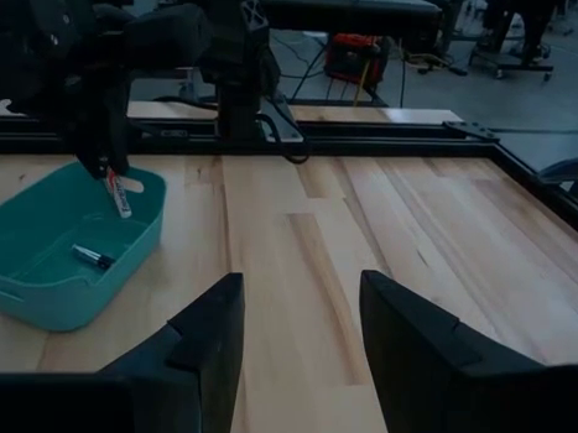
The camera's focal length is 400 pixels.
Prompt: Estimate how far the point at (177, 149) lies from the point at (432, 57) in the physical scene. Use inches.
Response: approximately 177.2 inches

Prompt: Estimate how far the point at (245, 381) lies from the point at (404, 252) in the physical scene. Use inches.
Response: approximately 8.2 inches

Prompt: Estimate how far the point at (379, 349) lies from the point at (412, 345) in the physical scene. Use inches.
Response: approximately 0.6 inches

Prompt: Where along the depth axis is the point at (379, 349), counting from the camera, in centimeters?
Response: approximately 8.9 centimeters

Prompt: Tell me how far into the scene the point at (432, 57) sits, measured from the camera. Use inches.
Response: approximately 172.4 inches

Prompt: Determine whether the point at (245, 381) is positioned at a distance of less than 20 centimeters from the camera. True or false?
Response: false

